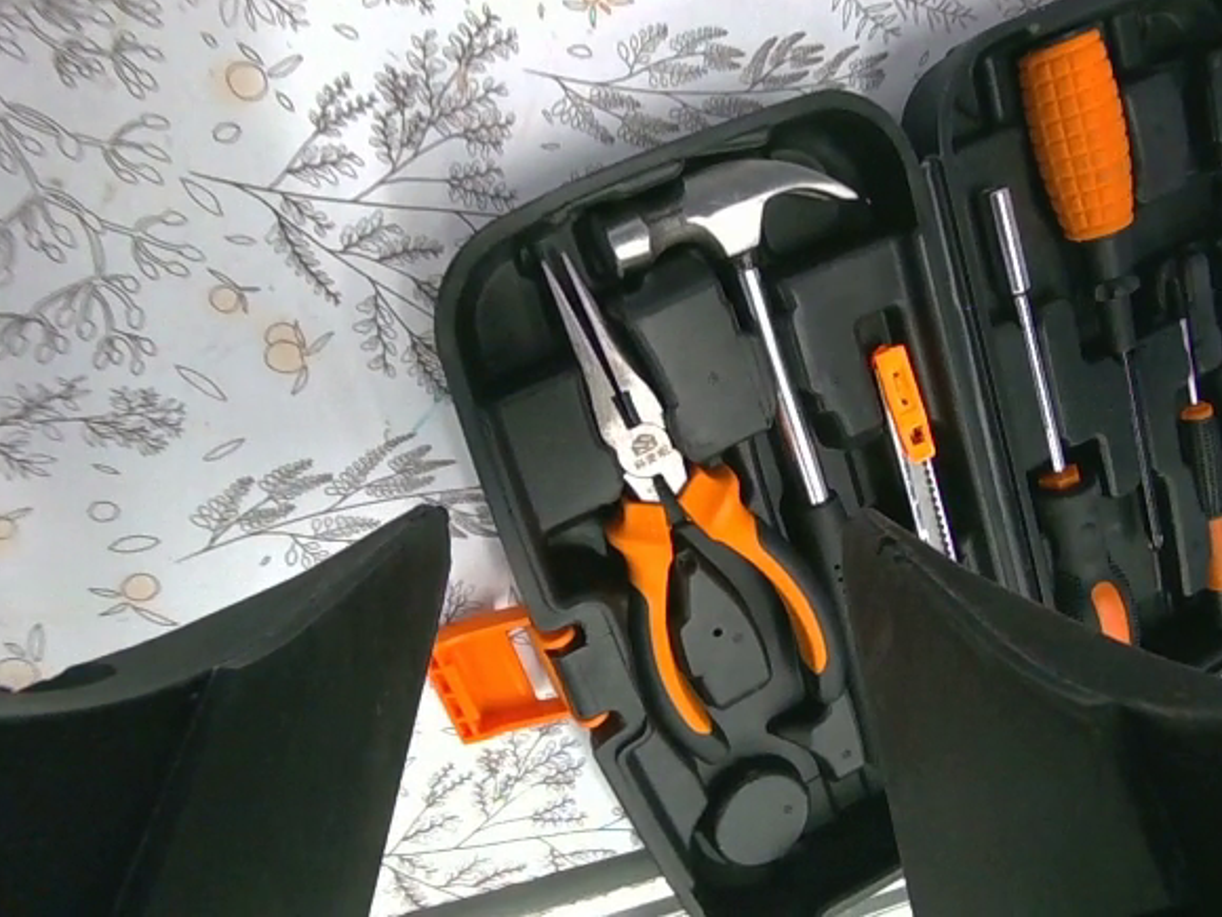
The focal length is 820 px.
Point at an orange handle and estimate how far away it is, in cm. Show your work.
Pixel: (1071, 100)
Edge pixels: (1056, 42), (1104, 235)
Size in the image = √((1104 − 1056)² + (235 − 42)²) = 199 px
Actual size ≈ 6.1 cm
Depth = focal length × actual size ÷ size in the image = 820 × 6.1 ÷ 199 = 25.1 cm
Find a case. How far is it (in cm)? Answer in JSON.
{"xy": [776, 823], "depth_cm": 27.3}
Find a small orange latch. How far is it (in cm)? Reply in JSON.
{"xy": [477, 673], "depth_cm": 24.5}
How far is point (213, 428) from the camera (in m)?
0.215
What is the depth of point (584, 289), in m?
0.214
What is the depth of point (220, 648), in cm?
8.3
